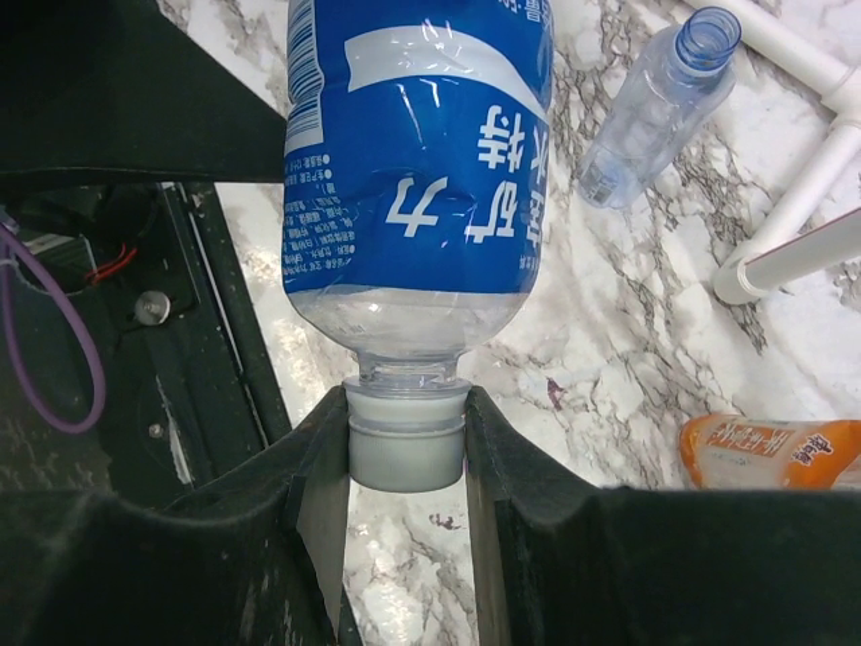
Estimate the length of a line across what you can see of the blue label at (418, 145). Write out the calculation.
Actual size ≈ 5.7 cm
Edge pixels: (286, 145), (547, 146)
Size in pixels = √((547 − 286)² + (146 − 145)²) = 261 px
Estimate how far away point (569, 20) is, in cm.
46.9
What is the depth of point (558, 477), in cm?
8.2
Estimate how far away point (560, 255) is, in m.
0.440
